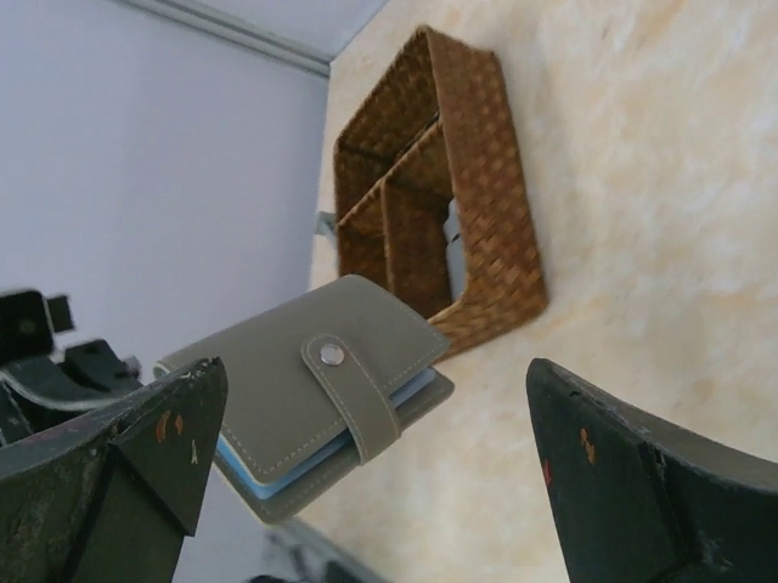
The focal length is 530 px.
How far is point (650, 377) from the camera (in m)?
0.312
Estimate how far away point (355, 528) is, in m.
0.585
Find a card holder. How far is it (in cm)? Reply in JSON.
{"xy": [337, 381], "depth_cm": 20.4}
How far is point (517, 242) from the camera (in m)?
0.392
